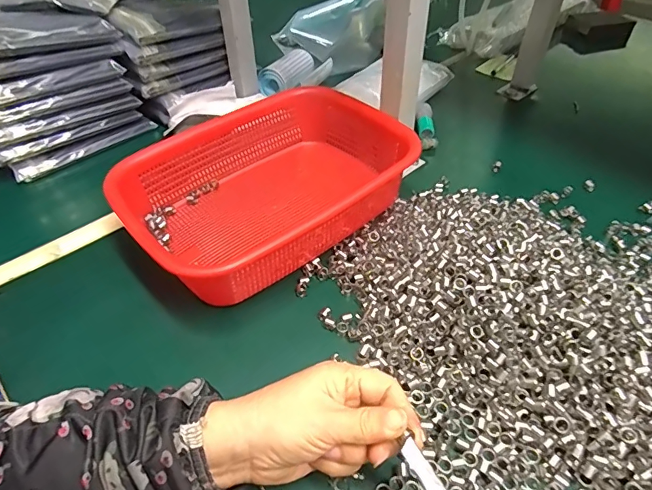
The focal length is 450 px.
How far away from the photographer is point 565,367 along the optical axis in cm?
32.5

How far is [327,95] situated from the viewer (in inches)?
21.33

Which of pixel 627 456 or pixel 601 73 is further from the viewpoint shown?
pixel 601 73

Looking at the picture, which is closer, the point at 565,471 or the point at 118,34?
the point at 565,471

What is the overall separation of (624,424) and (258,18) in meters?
1.588

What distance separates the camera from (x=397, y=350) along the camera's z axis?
14.14 inches

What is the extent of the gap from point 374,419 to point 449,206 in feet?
0.949

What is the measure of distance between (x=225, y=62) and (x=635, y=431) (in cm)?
67.7

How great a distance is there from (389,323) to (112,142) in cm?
48.6

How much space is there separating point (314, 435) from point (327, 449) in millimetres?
15

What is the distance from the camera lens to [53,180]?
1.969 ft

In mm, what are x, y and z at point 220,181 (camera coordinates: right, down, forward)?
(-126, -76, 534)

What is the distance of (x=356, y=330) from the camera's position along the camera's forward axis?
0.381 meters

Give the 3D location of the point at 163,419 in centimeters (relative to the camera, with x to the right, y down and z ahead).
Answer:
(-8.8, 9.5, 24.2)

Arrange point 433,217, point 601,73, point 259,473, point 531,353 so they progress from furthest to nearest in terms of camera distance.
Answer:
1. point 601,73
2. point 433,217
3. point 531,353
4. point 259,473

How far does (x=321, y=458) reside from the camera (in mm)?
265

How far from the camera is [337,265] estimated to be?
1.432 feet

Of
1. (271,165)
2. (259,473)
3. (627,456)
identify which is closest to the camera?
(259,473)

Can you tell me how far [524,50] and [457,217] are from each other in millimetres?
403

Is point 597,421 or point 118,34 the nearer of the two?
point 597,421

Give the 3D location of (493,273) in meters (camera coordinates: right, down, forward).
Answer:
(0.141, 0.024, 0.375)

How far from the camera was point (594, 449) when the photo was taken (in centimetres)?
29.8

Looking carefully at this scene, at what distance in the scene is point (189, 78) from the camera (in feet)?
2.182
